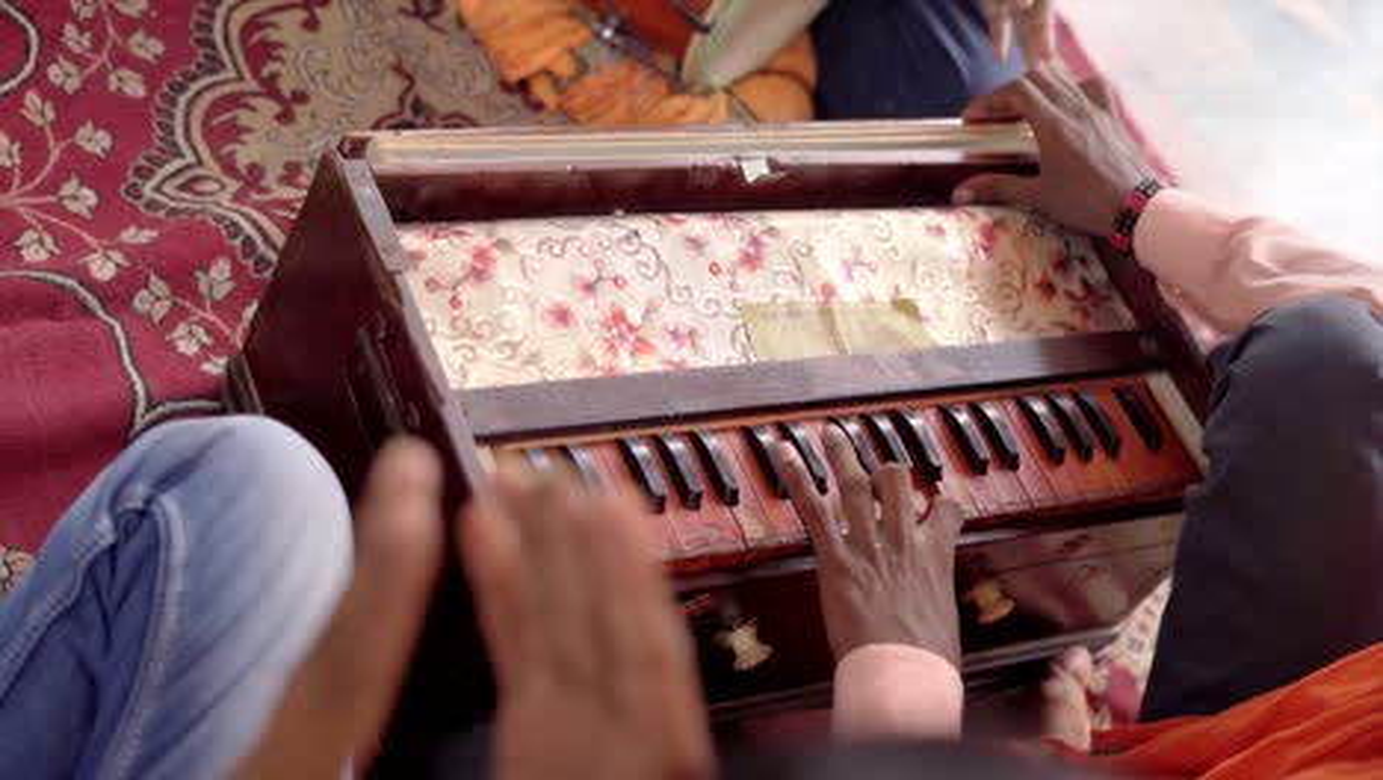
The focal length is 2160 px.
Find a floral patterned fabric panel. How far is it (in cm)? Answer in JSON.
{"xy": [731, 270], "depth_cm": 142.3}
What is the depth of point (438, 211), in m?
1.361
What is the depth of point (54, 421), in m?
1.529
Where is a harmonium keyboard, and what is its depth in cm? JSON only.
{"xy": [704, 388], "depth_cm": 135.1}
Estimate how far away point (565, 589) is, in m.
0.768
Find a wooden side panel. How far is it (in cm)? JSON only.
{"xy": [347, 409], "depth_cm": 139.3}
